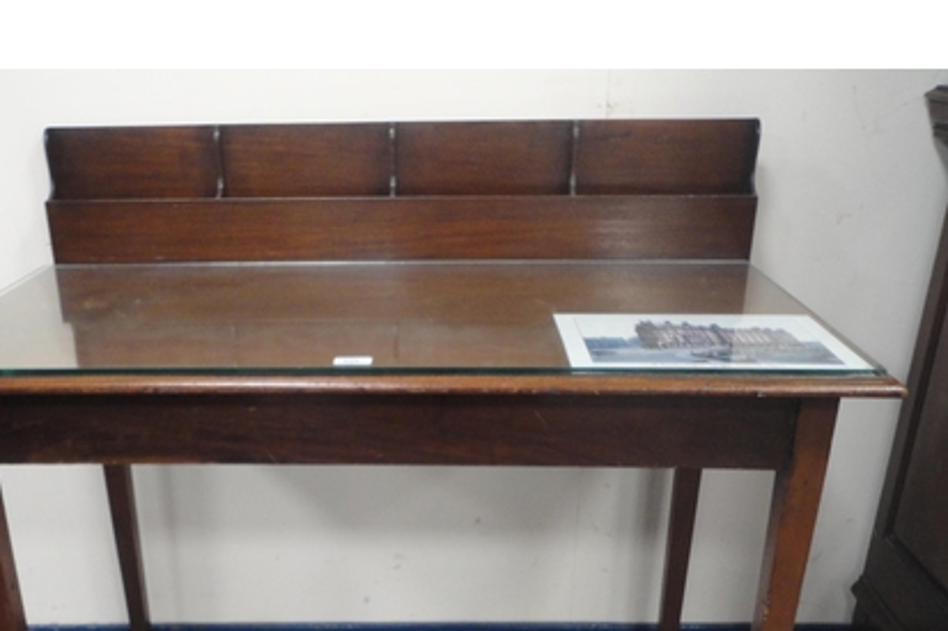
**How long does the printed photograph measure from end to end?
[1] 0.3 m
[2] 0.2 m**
1

